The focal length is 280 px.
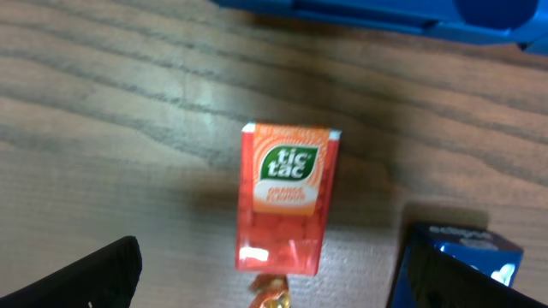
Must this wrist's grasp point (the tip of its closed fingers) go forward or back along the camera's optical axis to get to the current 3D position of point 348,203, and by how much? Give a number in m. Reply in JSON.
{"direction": "forward", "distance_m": 0.032}

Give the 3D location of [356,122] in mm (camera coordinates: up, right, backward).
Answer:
(14, 39, -122)

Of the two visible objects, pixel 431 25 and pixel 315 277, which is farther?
pixel 315 277

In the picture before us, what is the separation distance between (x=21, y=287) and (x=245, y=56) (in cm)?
15.1

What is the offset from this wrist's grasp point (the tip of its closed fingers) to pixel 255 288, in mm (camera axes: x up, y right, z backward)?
(-30, -6, -38)

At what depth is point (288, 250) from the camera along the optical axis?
0.118m

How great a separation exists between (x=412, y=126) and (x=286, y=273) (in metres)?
0.085

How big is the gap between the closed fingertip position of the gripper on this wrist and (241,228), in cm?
2.3

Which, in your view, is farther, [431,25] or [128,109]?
[128,109]

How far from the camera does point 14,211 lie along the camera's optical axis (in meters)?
0.125

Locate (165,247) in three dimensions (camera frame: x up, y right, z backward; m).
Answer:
(-0.044, -0.048, -0.130)

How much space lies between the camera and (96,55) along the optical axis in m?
0.114

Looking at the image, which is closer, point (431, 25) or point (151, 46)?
point (431, 25)

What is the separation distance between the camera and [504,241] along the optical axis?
120 millimetres

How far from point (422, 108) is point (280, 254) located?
8.9cm

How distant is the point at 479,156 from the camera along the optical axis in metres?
0.125

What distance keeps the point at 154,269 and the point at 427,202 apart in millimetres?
133

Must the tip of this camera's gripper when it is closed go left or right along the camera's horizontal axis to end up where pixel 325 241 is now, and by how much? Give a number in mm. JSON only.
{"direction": "right", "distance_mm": 27}

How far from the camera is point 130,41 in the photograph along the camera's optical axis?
0.114 metres

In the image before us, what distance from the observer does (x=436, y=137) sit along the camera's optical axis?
4.86 inches

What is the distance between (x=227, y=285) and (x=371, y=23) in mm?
127

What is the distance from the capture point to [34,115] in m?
0.118

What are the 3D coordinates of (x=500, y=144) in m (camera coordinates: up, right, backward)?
(0.005, 0.105, -0.124)

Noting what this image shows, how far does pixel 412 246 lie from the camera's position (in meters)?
0.128

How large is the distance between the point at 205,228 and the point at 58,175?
0.069 metres
